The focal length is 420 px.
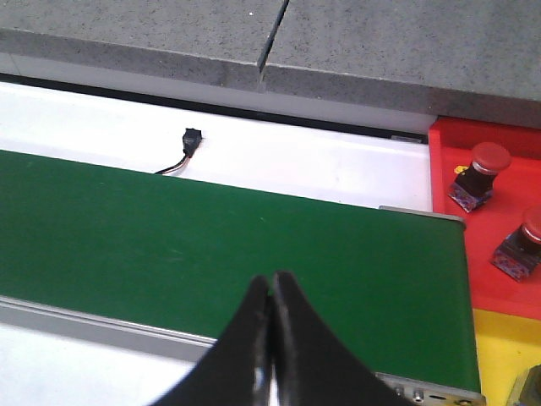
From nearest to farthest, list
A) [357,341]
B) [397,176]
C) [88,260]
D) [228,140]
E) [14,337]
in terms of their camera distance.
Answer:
[357,341] → [88,260] → [14,337] → [397,176] → [228,140]

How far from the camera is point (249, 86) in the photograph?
1.700 ft

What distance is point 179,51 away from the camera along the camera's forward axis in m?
0.51

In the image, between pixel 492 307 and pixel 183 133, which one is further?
pixel 183 133

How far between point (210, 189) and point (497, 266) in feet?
0.98

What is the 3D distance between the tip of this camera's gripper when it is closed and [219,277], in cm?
23.8

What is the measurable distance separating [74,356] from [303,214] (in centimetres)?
24.2

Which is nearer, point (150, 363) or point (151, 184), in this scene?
point (150, 363)

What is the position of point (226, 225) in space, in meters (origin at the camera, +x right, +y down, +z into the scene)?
(-0.038, 0.029, 0.378)

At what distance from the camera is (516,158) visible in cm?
52.0

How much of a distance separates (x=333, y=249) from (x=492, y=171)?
18.8 centimetres

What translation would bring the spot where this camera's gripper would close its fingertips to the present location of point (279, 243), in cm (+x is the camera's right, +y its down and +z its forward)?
(0.7, 1.2, 25.1)

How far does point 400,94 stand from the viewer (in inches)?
19.00

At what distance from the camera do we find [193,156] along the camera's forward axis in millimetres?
527

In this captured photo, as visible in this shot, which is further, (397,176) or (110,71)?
(110,71)

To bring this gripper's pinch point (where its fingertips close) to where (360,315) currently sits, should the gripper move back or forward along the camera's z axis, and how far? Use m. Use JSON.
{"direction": "forward", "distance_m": 0.211}

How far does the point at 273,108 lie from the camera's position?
559 millimetres

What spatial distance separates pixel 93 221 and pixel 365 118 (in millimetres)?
348

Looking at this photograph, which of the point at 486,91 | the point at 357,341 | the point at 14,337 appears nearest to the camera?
the point at 357,341

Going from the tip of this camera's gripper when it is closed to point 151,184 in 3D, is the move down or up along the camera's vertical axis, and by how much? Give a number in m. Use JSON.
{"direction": "up", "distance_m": 0.040}

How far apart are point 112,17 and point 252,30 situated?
0.609 ft

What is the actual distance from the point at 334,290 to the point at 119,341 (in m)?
0.19

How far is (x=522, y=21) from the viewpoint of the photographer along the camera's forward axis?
550mm

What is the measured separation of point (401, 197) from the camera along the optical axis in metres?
0.49

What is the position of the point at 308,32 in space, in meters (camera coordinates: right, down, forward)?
(0.051, -0.204, 0.531)

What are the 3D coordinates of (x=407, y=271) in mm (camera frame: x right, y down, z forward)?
(117, 66, 351)

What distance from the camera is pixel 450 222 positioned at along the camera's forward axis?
0.38 meters
